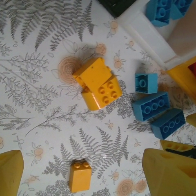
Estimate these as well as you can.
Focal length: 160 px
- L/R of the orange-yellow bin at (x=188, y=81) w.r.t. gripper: right
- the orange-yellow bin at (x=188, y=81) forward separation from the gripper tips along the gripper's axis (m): 0.187
